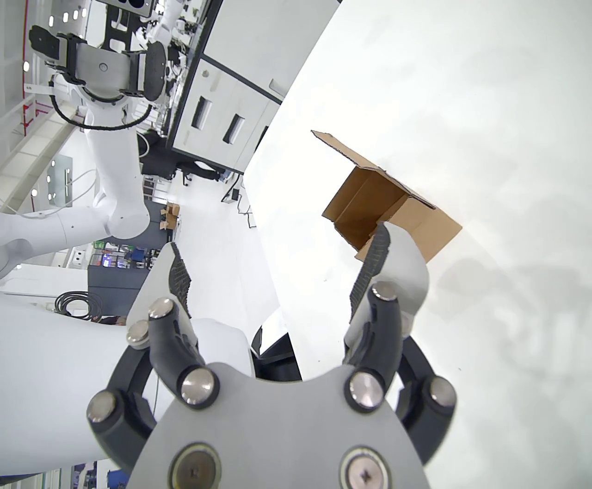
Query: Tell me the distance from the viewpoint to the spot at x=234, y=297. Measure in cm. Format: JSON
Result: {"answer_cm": 199.0}
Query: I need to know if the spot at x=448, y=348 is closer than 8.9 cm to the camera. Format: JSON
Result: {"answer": false}
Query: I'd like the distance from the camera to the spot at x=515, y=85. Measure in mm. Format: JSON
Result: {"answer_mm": 201}
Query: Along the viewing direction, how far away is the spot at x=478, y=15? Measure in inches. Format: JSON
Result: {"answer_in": 9.2}
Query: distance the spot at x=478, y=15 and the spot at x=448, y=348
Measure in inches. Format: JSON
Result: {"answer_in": 15.5}
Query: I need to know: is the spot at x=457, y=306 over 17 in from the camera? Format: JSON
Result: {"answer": false}
